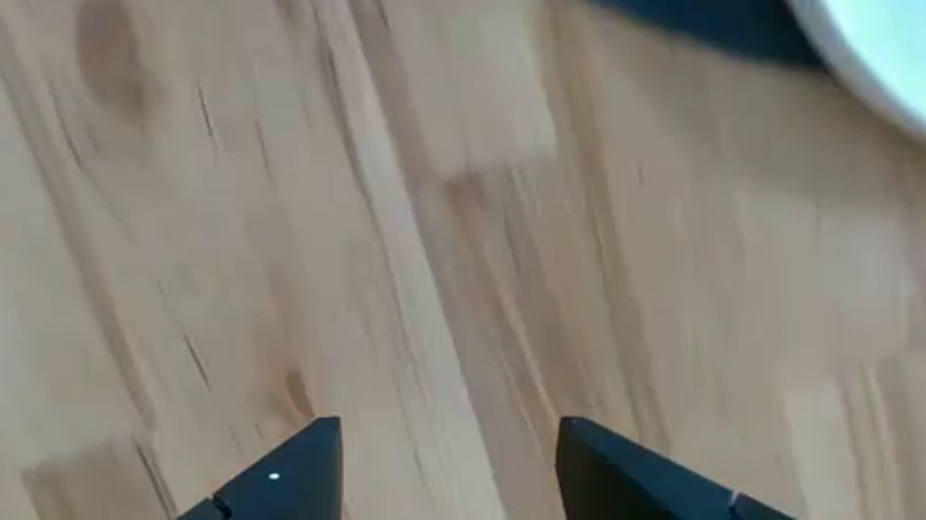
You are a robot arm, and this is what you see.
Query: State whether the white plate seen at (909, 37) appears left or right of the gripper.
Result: Right
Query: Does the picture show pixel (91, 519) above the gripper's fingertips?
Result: No
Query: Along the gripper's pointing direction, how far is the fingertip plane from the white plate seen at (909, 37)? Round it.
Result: 8 centimetres
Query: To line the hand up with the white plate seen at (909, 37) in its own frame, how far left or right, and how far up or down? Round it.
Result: Right by 12 centimetres; up by 7 centimetres
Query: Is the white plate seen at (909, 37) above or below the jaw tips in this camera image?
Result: Above
